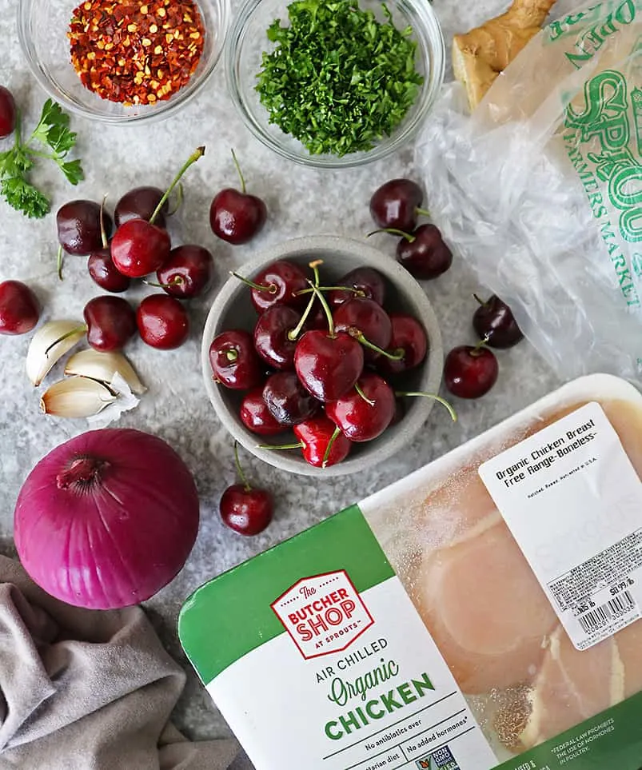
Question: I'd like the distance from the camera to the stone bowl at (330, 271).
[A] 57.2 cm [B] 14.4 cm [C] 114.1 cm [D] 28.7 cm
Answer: A

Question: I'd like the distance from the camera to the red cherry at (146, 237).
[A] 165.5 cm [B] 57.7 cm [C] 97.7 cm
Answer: B

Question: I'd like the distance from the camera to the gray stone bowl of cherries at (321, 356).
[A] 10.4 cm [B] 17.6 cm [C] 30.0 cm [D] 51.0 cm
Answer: D

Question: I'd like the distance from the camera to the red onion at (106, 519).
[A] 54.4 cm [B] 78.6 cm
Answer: A

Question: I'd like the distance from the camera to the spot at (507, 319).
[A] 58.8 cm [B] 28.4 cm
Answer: A

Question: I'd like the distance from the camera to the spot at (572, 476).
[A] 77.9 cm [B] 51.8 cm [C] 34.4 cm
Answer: B

